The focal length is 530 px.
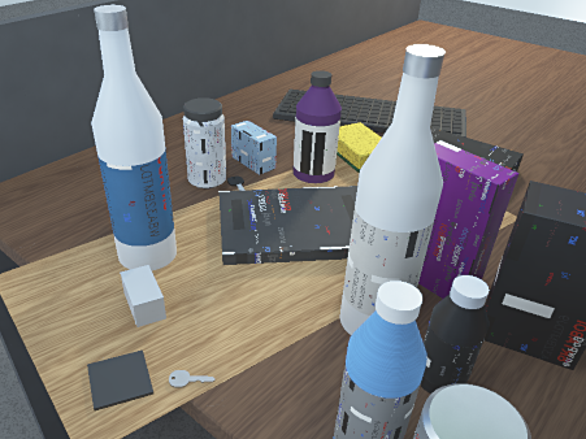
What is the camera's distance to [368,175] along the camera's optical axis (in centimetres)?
48.9

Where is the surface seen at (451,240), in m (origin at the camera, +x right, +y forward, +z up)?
(0.175, 0.602, -0.024)

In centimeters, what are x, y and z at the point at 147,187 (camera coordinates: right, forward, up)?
(-16.4, 59.6, 3.6)

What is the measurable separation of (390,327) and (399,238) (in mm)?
142

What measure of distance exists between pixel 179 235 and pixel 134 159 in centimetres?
17.7

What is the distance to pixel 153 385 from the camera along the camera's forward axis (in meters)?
0.517

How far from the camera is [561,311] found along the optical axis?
1.749 feet

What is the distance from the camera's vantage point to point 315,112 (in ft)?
2.590

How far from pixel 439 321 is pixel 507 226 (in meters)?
0.347

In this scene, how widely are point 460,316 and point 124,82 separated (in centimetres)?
39.7

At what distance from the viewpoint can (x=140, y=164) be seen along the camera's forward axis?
0.577 metres

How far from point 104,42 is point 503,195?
426 millimetres

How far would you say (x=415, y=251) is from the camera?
0.511 m

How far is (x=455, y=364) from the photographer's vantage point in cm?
49.6

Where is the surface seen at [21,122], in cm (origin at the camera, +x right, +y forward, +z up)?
(-42.6, 82.3, 15.2)

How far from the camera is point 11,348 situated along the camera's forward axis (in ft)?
3.169

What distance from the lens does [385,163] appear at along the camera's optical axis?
475mm
